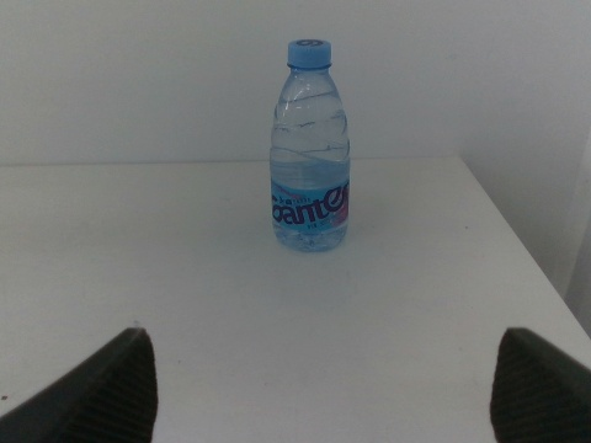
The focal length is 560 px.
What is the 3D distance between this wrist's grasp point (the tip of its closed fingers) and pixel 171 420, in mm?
226

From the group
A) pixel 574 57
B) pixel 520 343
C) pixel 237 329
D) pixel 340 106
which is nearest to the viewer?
pixel 520 343

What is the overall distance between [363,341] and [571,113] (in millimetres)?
405

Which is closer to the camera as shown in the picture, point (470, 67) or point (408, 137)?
point (470, 67)

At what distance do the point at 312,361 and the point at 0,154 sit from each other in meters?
0.47

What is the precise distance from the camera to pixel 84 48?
1.871ft

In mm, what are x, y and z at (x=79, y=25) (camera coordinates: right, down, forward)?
(-215, -196, 558)

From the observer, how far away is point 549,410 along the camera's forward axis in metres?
0.10

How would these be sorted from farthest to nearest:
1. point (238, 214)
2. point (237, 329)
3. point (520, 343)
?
point (238, 214) > point (237, 329) > point (520, 343)

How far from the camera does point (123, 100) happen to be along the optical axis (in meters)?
0.60

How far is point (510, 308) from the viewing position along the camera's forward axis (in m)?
0.40

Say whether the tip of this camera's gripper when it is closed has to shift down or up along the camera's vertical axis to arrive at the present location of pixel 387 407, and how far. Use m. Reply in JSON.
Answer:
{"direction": "down", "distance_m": 0.075}

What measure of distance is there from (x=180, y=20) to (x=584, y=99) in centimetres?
43.4

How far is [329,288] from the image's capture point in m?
0.42

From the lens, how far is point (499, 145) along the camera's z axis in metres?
0.63

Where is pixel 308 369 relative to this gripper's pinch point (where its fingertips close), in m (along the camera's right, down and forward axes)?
(0.001, 0.061, 0.229)

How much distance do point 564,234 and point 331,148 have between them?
0.41 m

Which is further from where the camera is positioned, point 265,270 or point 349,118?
point 349,118

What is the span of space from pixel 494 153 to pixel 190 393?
0.46m

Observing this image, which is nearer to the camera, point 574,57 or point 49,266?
point 49,266

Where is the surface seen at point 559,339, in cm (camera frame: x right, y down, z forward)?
(17.3, 7.7, 36.8)

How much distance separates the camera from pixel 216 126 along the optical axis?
24.26 inches

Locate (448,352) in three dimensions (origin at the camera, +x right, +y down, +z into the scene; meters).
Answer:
(0.099, 0.084, 0.360)

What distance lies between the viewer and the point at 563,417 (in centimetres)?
9.1

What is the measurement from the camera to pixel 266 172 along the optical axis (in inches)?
23.85

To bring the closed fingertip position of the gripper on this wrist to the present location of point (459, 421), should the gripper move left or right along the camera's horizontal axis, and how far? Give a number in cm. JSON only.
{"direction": "right", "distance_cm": 8.5}

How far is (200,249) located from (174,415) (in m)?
0.18
